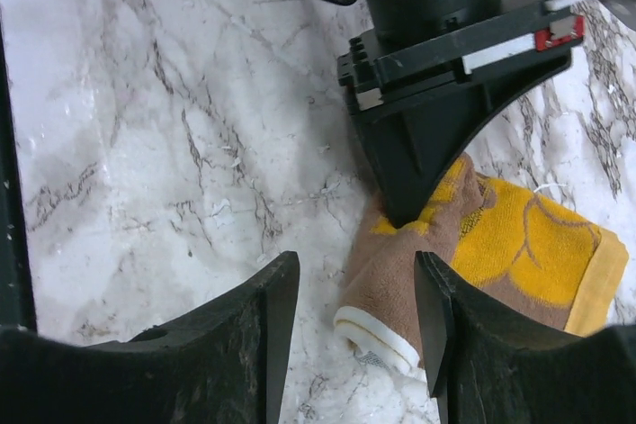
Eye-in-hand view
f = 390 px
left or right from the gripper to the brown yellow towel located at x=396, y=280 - right
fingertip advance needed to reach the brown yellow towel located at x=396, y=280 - 1.3 cm
